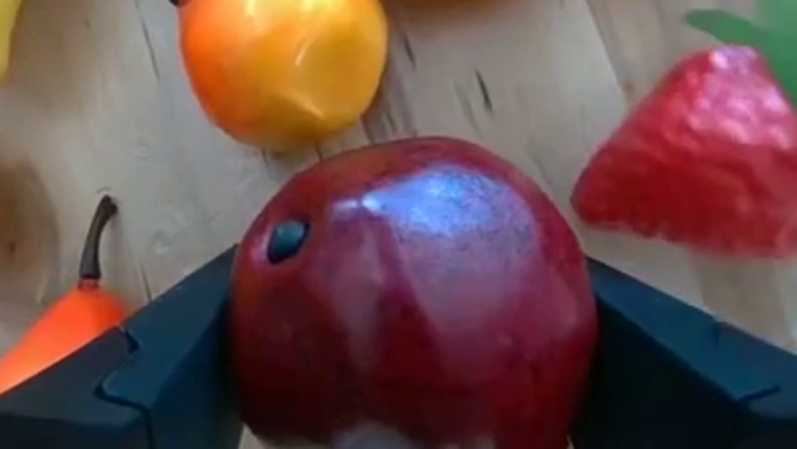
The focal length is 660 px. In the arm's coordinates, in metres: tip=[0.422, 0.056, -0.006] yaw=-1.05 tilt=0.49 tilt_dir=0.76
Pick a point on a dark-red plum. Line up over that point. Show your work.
Dark-red plum: pixel (413, 318)
Spot straight below the gripper: (407, 264)
Gap right in the image ~ 0.002 m
Gap up in the image ~ -0.003 m
Image right, in the arm's axes = (cos(yaw), sin(yaw)) = (cos(-1.05), sin(-1.05)) = (0.498, -0.867)
Image up, in the arm's axes = (-sin(yaw), cos(yaw)) = (0.867, 0.498)
Move = gap right * image right + gap up * image up = 0.002 * (0.498, -0.867) + (-0.003) * (0.867, 0.498) = (-0.002, -0.003) m
Goal = tip + move = (0.422, 0.056) + (-0.002, -0.003) = (0.420, 0.053) m
Distance to move = sqrt((-0.002)**2 + (-0.003)**2) = 0.004 m
Lined up before the move (within 0.02 m)? 0.004 < 0.02, so yes
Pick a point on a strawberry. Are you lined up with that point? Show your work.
Strawberry: pixel (725, 162)
Spot straight below the gripper: (407, 264)
Gap right in the image ~ 0.043 m
Gap up in the image ~ 0.015 m
Image right, in the arm's axes = (cos(yaw), sin(yaw)) = (cos(-1.05), sin(-1.05)) = (0.498, -0.867)
Image up, in the arm's axes = (-sin(yaw), cos(yaw)) = (0.867, 0.498)
Move = gap right * image right + gap up * image up = 0.043 * (0.498, -0.867) + 0.015 * (0.867, 0.498) = (0.034, -0.030) m
Goal = tip + move = (0.422, 0.056) + (0.034, -0.030) = (0.456, 0.026) m
Distance to move = sqrt(0.034**2 + (-0.030)**2) = 0.045 m
Lined up (within 0.02 m)? 0.045 >= 0.02, so no
